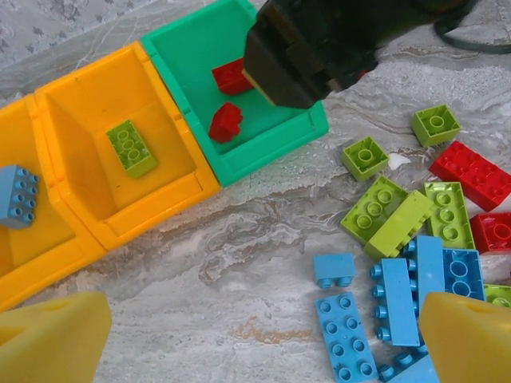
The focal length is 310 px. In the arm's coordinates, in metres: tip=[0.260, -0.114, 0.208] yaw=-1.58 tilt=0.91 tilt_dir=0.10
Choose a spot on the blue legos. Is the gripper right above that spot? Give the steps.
Blue legos: pixel (346, 335)
Spot straight below the gripper: (296, 333)
Error right in the picture ≈ 0.039 m
Error up in the picture ≈ -0.002 m
Picture right, in the arm's axes = (cos(yaw), sin(yaw)) = (cos(-1.58), sin(-1.58)) = (-0.009, -1.000)
Picture up, in the arm's axes = (-sin(yaw), cos(yaw)) = (1.000, -0.009)
Move = error right · picture right + error up · picture up = 0.039 · (-0.009, -1.000) + (-0.002) · (1.000, -0.009) = (-0.002, -0.039) m
Target = tip + move = (0.260, -0.114) + (-0.002, -0.039) = (0.258, -0.153) m
Length of the move = √((-0.002)² + (-0.039)²) = 0.039 m
Lined up (within 0.02 m)? 0.039 ≥ 0.02, so no
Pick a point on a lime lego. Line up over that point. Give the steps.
Lime lego: pixel (132, 148)
Spot straight below the gripper: (296, 333)
Error right in the picture ≈ -0.168 m
Error up in the picture ≈ 0.182 m
Picture right, in the arm's axes = (cos(yaw), sin(yaw)) = (cos(-1.58), sin(-1.58)) = (-0.009, -1.000)
Picture up, in the arm's axes = (-sin(yaw), cos(yaw)) = (1.000, -0.009)
Move = error right · picture right + error up · picture up = -0.168 · (-0.009, -1.000) + 0.182 · (1.000, -0.009) = (0.184, 0.166) m
Target = tip + move = (0.260, -0.114) + (0.184, 0.166) = (0.444, 0.052) m
Length of the move = √(0.184² + 0.166²) = 0.248 m
Lined up to begin with (within 0.02 m)? 0.248 ≥ 0.02, so no
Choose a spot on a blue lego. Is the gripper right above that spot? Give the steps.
Blue lego: pixel (17, 195)
Spot straight below the gripper: (296, 333)
Error right in the picture ≈ -0.285 m
Error up in the picture ≈ 0.132 m
Picture right, in the arm's axes = (cos(yaw), sin(yaw)) = (cos(-1.58), sin(-1.58)) = (-0.009, -1.000)
Picture up, in the arm's axes = (-sin(yaw), cos(yaw)) = (1.000, -0.009)
Move = error right · picture right + error up · picture up = -0.285 · (-0.009, -1.000) + 0.132 · (1.000, -0.009) = (0.135, 0.284) m
Target = tip + move = (0.260, -0.114) + (0.135, 0.284) = (0.395, 0.170) m
Length of the move = √(0.135² + 0.284²) = 0.314 m
Lined up (within 0.02 m)? 0.314 ≥ 0.02, so no
